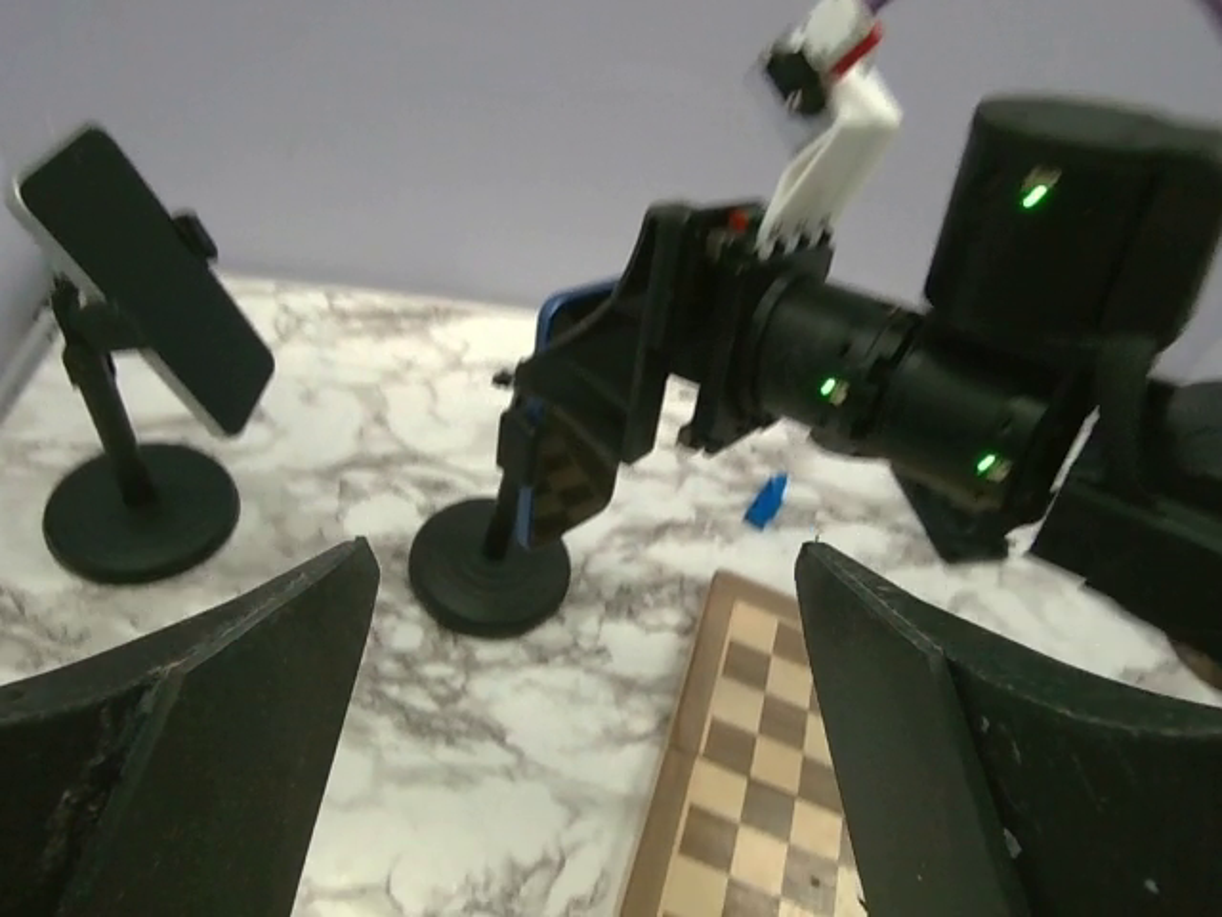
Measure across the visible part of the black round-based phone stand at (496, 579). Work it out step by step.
True size ~ 11.0 cm
Endpoints: (418, 531), (553, 614)
Size in pixels = sqrt((553 - 418)**2 + (614 - 531)**2) = 158 px
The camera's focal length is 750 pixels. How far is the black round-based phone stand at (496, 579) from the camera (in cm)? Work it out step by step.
Distance from the camera = focal length * true size / size in pixels = 750 * 11.0 / 158 = 52.2 cm
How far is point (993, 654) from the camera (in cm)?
8.8
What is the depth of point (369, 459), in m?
0.57
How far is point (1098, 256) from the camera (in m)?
0.20
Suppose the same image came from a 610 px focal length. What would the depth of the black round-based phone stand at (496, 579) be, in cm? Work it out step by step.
Distance from the camera = focal length * true size / size in pixels = 610 * 11.0 / 158 = 42.5 cm
